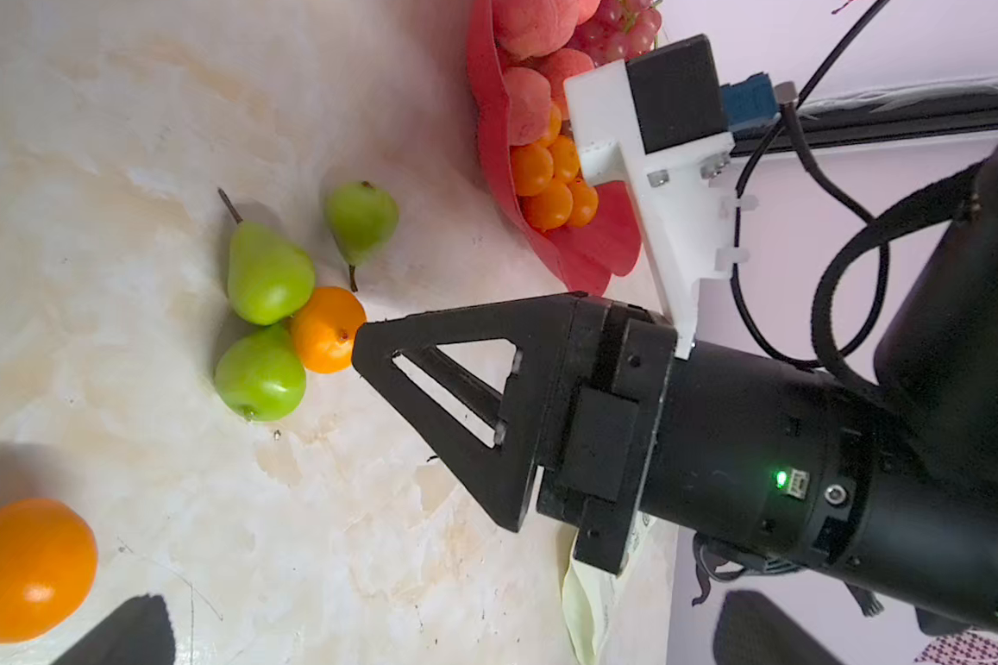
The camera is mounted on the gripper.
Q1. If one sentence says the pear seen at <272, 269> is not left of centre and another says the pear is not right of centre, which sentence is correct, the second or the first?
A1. The second.

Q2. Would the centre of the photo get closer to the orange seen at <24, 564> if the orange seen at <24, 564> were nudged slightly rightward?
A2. Yes.

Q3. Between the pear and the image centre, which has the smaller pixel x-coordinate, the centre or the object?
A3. The object.

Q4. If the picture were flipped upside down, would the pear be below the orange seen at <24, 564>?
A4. Yes.

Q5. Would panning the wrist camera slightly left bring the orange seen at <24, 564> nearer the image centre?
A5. Yes.

